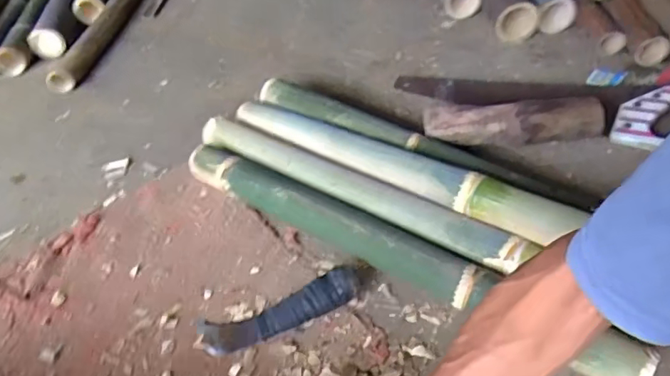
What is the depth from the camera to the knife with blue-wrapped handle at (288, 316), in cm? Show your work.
Edge pixels: (201, 342), (359, 280)
True size parallel to the image plane ≈ 21.0 cm
Size in the image = √((359 − 201)² + (342 − 280)²) = 170 px
Focal length ≈ 540 px
Depth = focal length × true size / size in the image = 540 × 21.0 / 170 = 66.7 cm
